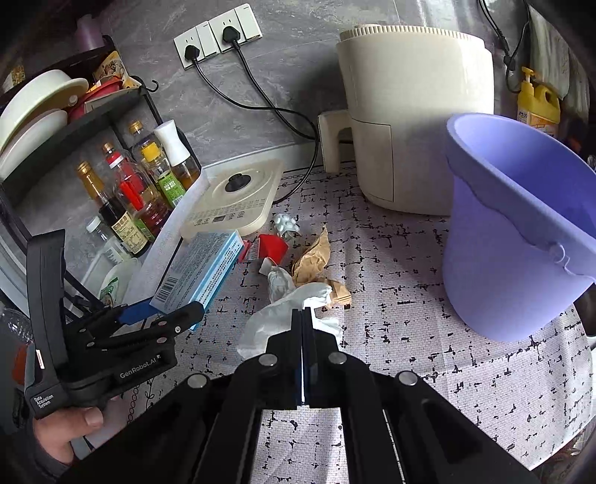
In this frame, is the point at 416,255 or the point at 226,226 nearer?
the point at 416,255

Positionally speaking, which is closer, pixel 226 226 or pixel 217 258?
pixel 217 258

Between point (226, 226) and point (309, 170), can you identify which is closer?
point (226, 226)

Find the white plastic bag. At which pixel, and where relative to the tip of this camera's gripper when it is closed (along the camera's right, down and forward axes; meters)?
(270,324), offset (-0.018, 0.007, 0.012)

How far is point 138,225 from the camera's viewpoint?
394mm

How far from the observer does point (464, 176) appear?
0.338 feet

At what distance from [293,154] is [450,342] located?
17.54 inches

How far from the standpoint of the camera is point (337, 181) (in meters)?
0.40

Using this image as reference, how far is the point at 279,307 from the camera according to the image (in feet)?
0.48

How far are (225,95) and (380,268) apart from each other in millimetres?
446

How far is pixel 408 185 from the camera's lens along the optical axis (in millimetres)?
258

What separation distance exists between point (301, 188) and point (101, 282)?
19.45 inches

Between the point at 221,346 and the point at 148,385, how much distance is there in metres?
0.13

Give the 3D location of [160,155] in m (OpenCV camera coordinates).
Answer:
(-0.290, -0.210, 0.388)

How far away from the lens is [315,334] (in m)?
0.10

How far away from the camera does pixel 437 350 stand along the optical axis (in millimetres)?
177

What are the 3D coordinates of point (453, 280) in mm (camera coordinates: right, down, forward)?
(148, 24, 180)

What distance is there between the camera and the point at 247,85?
0.36 meters

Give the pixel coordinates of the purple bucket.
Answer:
[522, 238]
